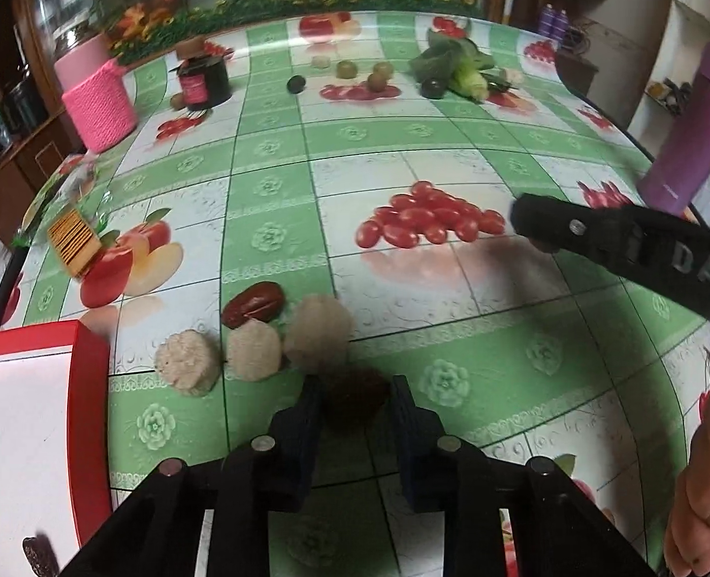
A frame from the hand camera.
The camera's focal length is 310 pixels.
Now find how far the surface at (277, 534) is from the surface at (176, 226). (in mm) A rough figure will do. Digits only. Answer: 183
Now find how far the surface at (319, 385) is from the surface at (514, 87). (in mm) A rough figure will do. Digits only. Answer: 472
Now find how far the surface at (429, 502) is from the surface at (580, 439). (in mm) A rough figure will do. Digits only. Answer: 100
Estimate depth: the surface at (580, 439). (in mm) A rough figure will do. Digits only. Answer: 107
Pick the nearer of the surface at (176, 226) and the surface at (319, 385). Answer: surface at (319, 385)
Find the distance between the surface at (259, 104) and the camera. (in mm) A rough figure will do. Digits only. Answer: 277
